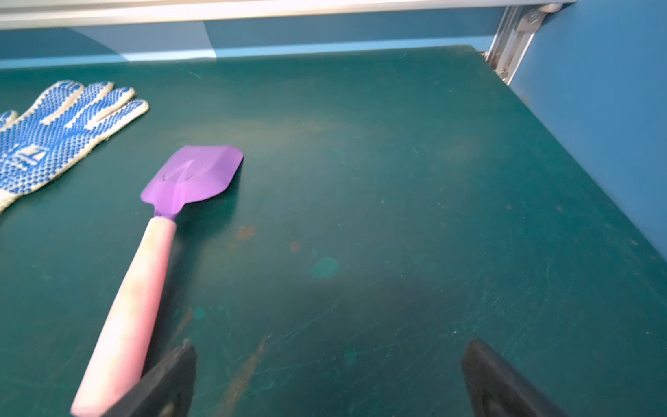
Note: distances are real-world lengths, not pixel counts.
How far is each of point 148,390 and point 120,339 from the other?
91mm

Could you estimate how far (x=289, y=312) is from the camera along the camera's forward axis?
0.570 feet

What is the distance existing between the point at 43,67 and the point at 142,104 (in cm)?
20.8

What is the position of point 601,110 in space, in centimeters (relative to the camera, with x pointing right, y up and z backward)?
(24.0, 8.2, -25.4)

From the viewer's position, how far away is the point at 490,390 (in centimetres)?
8.5

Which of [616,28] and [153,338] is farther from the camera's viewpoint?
[616,28]

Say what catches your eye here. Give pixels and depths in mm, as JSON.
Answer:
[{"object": "toy shovel", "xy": [128, 314], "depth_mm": 144}]

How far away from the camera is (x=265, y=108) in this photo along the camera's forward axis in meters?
0.305

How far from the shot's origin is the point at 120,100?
0.296 meters

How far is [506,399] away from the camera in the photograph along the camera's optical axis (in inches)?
3.08

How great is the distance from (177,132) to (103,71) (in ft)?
0.619

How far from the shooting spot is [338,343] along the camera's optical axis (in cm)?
16.5

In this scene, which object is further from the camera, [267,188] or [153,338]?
[267,188]

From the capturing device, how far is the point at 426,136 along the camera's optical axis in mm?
281

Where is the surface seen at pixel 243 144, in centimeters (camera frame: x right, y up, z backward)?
(-9.0, 6.0, -26.8)

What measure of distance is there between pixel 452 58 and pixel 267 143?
0.941 ft

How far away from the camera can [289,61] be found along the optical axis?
1.217 feet

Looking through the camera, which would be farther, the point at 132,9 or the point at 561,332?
the point at 132,9
